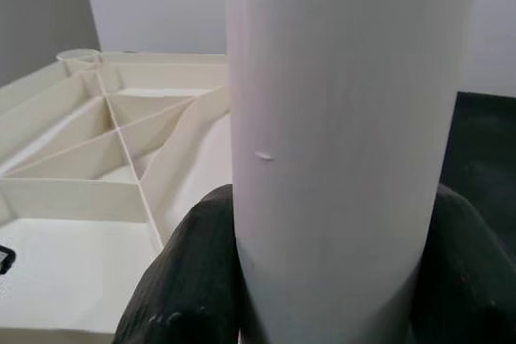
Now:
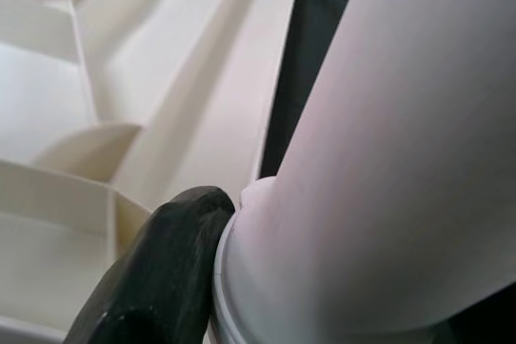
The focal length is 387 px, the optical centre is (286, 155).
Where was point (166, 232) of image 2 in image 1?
on the gripper
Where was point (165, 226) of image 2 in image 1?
on the gripper
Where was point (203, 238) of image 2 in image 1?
on the gripper
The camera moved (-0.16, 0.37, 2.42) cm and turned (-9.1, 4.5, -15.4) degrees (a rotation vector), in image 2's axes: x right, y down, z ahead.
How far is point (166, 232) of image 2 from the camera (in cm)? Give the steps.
Match in image 1: it moves with the camera, so can't triangulate
Depth by eye: about 6.3 cm
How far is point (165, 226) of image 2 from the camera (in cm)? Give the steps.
Match in image 1: it moves with the camera, so can't triangulate
Depth by eye: about 6.4 cm
